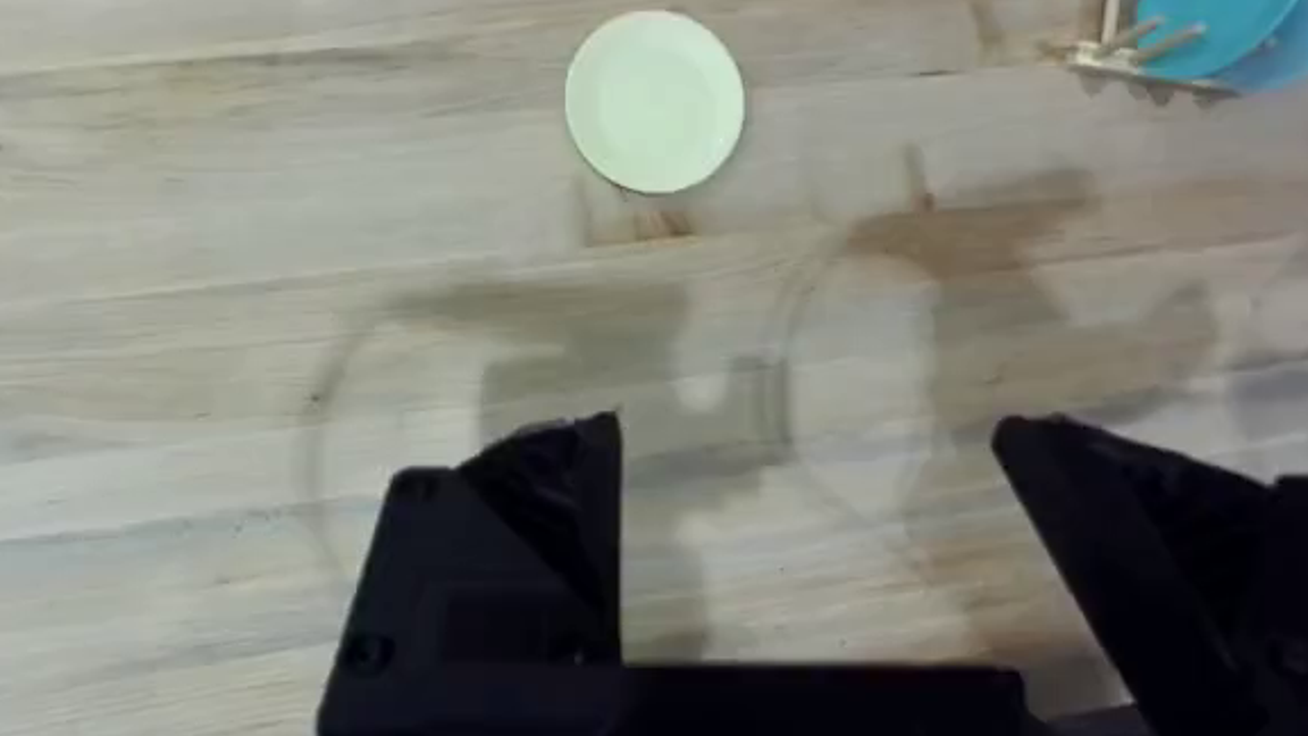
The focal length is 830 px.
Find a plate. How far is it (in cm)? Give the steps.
Location: (657, 89)
Edges: (655, 12), (655, 191)
Apparent size = 191 - 12 = 179 px
Actual size: about 11.3 cm
Depth = focal length * actual size / apparent size = 830 * 11.3 / 179 = 52.4 cm
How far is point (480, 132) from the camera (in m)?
0.52
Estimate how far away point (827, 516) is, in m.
0.55
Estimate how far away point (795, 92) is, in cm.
54.3
